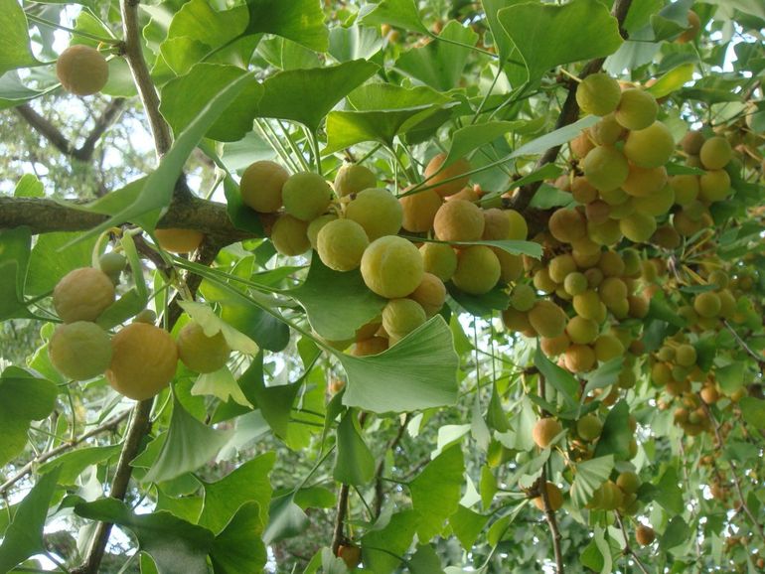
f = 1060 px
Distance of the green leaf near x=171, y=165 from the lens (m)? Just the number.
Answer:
0.336
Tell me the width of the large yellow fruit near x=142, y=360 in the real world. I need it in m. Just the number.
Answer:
0.025
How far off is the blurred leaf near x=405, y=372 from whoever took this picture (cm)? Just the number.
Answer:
42.2
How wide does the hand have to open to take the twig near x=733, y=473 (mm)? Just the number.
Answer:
6
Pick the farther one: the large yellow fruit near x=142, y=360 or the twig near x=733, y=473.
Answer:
twig
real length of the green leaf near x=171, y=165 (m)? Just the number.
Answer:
0.073
